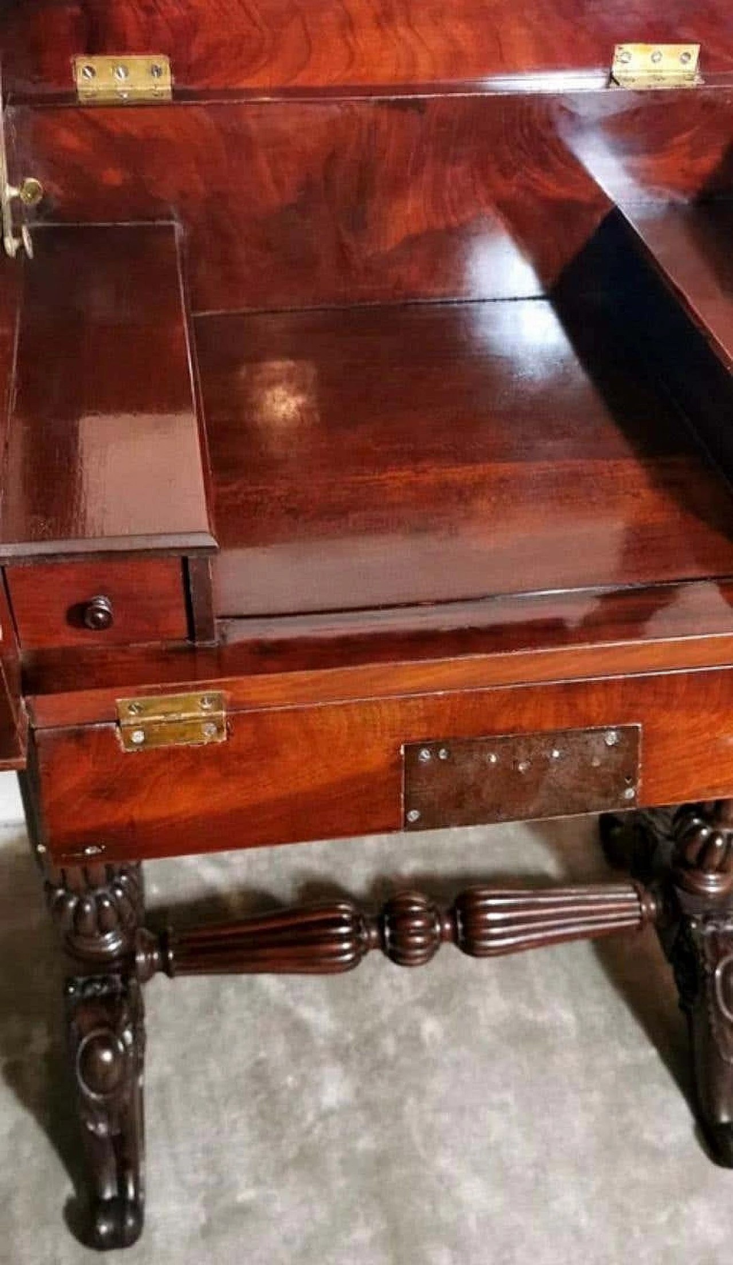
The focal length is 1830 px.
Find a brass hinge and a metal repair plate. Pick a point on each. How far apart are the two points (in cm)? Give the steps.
Brass hinge: at (172, 720), depth ≈ 110.8 cm
Metal repair plate: at (520, 776), depth ≈ 118.8 cm
Gap across the image ≈ 22.1 cm
Depth gap = 118.8 − 110.8 = 8.0 cm
Total distance = √(gap across the image² + depth gap²) = √(22.1² + 8.0²) = 23.5 cm
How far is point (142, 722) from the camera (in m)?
1.106
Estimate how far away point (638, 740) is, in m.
1.186
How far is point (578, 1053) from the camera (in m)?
1.576
